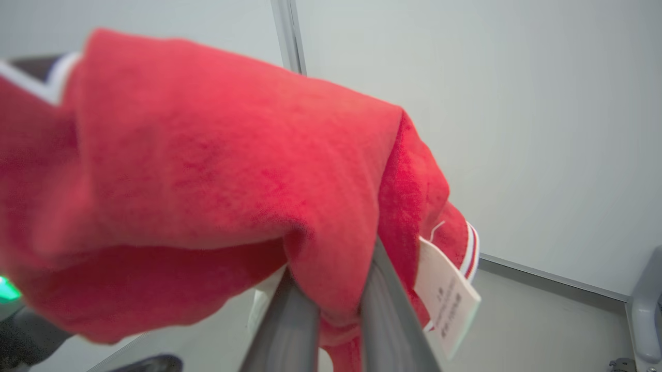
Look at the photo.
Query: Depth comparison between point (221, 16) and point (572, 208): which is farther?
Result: point (221, 16)
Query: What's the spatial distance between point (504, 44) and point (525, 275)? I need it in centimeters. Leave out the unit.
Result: 64.1
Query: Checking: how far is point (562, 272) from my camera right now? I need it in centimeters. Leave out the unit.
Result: 62.0
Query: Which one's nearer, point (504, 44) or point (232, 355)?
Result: point (504, 44)
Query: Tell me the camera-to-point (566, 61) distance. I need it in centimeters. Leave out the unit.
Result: 47.2
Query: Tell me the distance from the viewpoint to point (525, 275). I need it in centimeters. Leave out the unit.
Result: 74.0
